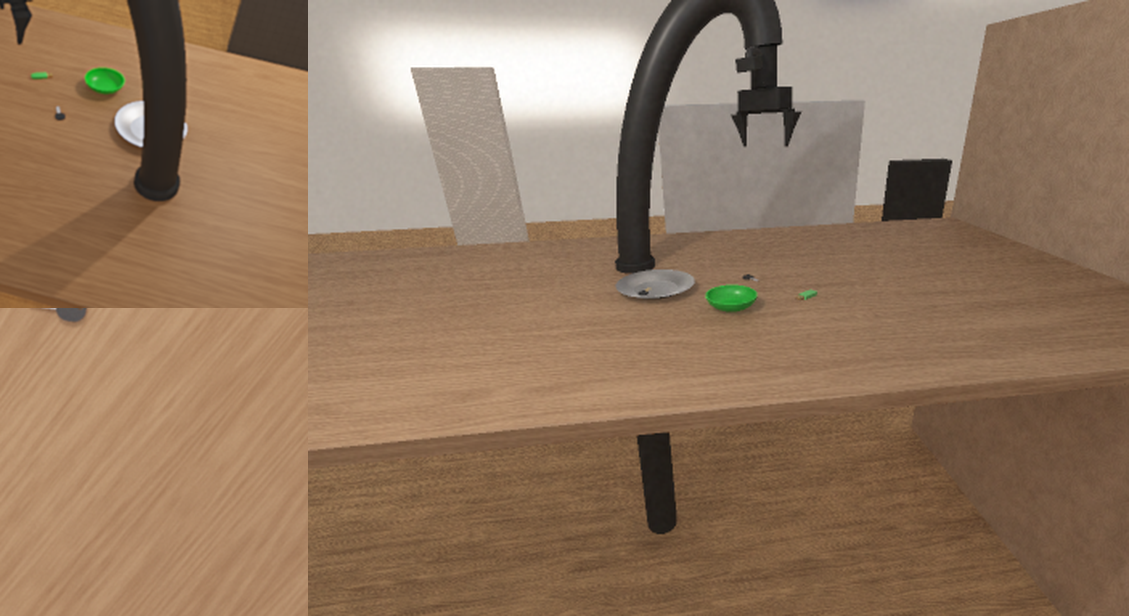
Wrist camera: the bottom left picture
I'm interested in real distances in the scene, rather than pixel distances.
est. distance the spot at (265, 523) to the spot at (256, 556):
2.7 cm
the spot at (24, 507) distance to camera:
40.1 cm
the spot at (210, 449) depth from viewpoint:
40.6 cm
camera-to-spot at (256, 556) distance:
42.9 cm
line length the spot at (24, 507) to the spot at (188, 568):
13.6 cm
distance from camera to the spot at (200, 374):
39.2 cm
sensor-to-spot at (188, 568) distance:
42.5 cm
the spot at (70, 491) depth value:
40.2 cm
